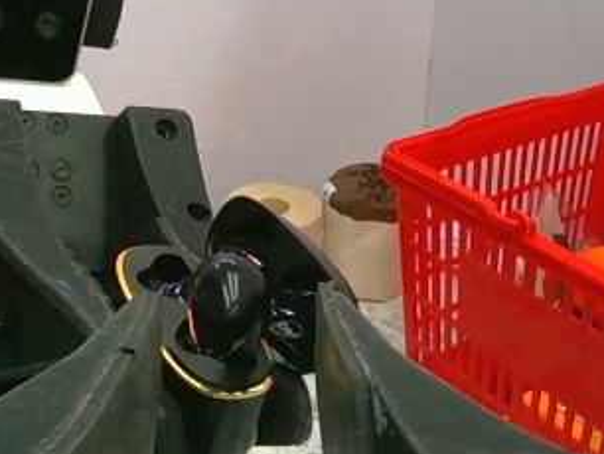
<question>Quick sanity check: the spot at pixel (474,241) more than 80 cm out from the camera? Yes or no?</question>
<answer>no</answer>
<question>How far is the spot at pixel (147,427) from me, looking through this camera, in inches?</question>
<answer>5.0 in</answer>
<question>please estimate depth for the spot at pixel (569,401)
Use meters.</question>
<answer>0.563 m</answer>
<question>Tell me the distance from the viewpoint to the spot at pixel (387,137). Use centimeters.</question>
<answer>105.0 cm</answer>
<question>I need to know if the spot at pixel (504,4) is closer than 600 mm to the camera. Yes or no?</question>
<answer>no</answer>
